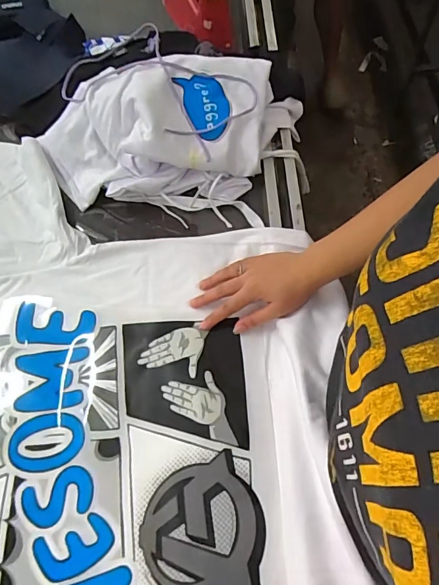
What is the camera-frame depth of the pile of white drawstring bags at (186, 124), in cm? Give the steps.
Edge pixels: (43, 134), (297, 132)
Physical size across the view ~ 38.4 cm
Apparent size = sqrt((297 - 43)**2 + (134 - 132)**2) = 254 px
Focal length ~ 420 px
Distance = focal length * physical size / apparent size = 420 * 38.4 / 254 = 63.5 cm
